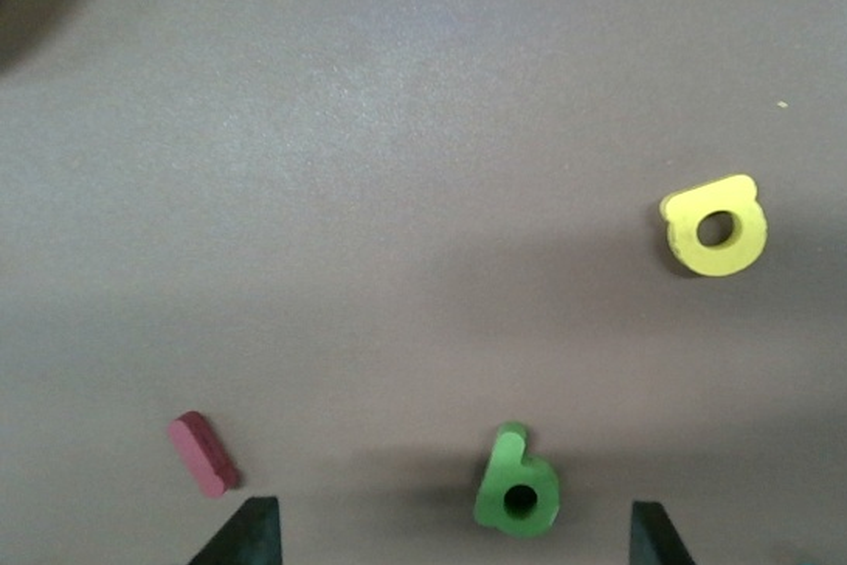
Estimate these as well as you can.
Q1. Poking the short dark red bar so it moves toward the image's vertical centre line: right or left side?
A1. Left

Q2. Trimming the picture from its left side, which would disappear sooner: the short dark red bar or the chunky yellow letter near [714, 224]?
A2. The short dark red bar

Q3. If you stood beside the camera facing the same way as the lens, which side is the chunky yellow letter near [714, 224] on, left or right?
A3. Right

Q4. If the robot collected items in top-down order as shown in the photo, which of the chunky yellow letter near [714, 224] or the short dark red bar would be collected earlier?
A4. The chunky yellow letter

